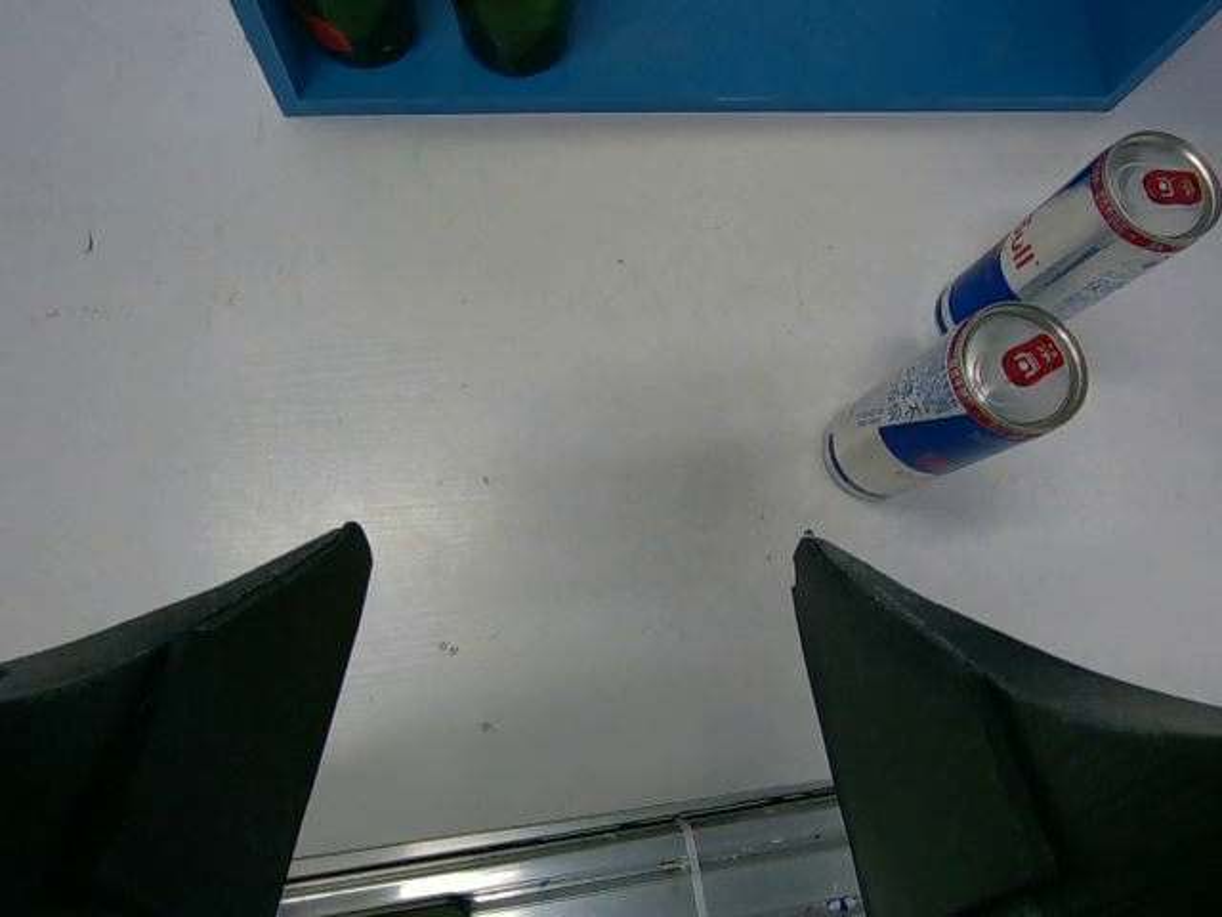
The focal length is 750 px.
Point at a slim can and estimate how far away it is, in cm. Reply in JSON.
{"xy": [999, 383], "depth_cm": 27.4}
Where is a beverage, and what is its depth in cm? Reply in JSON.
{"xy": [516, 37], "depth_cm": 39.2}
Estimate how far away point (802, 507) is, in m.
0.391
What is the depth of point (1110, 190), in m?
0.297
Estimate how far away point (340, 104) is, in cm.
40.8
